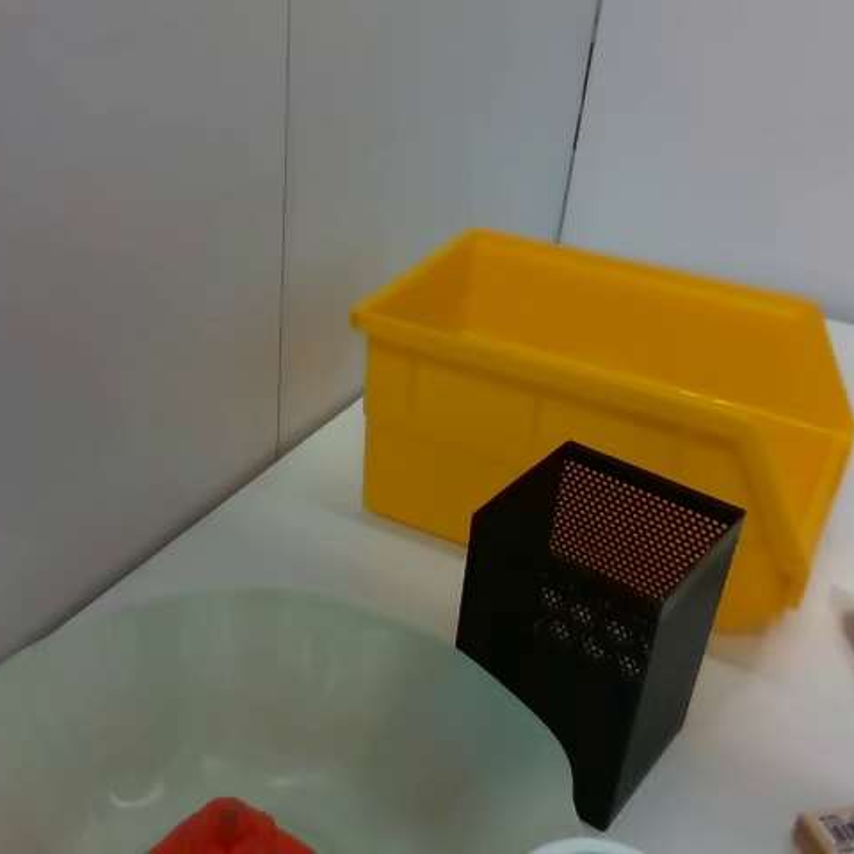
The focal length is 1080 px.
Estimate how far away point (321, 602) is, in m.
0.417
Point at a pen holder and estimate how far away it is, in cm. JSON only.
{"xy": [596, 643], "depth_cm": 36.5}
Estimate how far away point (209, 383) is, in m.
0.533
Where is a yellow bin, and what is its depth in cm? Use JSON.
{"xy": [589, 392], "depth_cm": 45.5}
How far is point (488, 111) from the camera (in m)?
0.704
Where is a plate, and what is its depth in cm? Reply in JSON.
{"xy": [287, 694], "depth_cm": 41.4}
